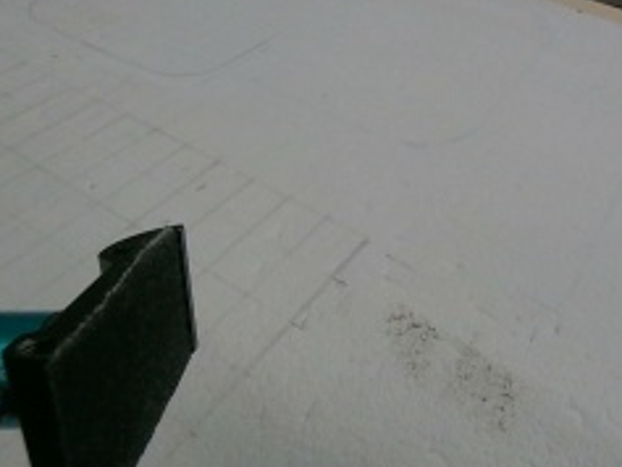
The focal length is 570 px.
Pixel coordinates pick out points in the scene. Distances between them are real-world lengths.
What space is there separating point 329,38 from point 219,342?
0.212m

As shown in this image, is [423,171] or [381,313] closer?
[381,313]

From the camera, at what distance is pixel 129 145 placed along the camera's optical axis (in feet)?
0.860

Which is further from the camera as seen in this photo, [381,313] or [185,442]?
[381,313]

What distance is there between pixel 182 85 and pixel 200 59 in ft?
0.092

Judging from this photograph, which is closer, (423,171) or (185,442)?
(185,442)

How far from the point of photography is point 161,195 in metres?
0.239

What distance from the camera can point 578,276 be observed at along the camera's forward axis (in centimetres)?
20.7

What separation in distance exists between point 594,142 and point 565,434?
0.513 ft

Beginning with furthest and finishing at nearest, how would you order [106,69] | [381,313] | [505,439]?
[106,69] → [381,313] → [505,439]

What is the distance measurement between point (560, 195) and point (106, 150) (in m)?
0.200

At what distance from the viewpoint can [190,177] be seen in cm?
24.7

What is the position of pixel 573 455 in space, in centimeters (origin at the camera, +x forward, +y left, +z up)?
(16.1, -7.7, -6.5)

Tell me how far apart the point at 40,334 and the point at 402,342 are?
0.457ft

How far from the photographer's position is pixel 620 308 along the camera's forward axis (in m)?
0.197

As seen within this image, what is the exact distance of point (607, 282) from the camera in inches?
8.11

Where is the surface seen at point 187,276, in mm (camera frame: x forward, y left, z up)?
(101, 21, -7)

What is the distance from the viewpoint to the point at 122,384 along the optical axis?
0.076 metres

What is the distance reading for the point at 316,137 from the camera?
0.875 ft

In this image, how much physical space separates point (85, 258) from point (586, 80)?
269mm

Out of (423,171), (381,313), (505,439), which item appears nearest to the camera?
(505,439)

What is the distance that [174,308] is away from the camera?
0.095m

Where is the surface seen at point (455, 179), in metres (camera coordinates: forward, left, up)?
(0.246, -0.064, 0.024)
